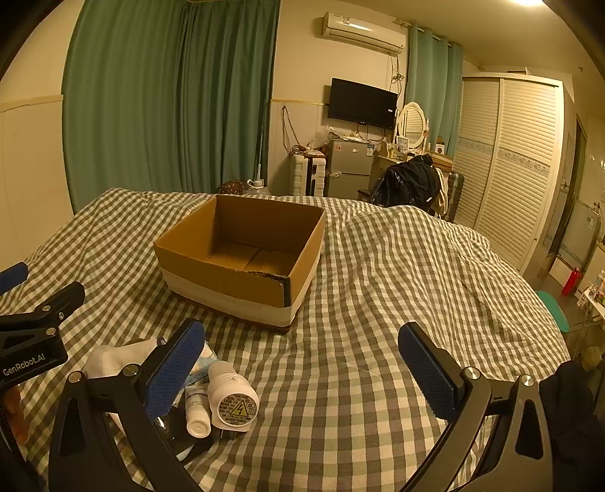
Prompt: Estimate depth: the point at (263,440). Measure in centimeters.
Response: roughly 13.5 cm

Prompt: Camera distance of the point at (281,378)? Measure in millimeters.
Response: roughly 207 mm

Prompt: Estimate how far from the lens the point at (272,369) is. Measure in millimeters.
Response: roughly 226 mm

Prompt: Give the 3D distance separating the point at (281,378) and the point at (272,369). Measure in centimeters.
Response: roughly 2.2 cm

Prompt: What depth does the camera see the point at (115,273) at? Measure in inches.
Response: roughly 12.9 in

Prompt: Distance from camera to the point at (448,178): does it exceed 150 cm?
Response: yes

